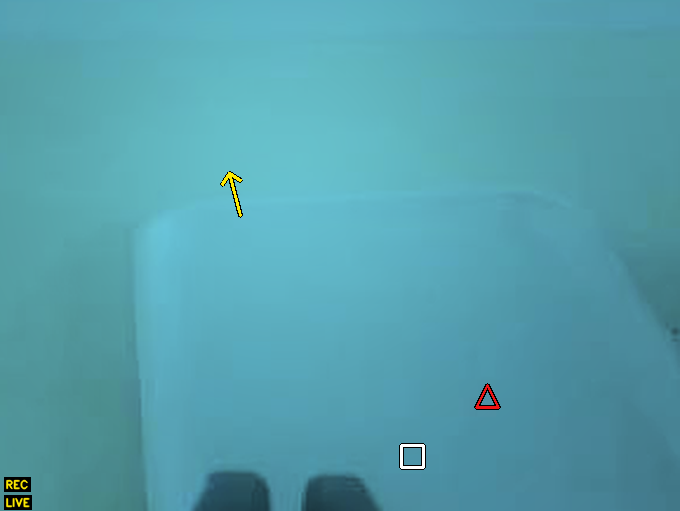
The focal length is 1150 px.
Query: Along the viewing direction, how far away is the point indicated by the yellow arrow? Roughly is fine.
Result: 54 centimeters
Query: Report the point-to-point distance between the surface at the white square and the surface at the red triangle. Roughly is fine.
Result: 4 centimeters
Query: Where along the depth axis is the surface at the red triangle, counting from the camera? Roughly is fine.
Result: 40 centimeters
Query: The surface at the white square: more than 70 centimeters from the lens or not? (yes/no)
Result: no
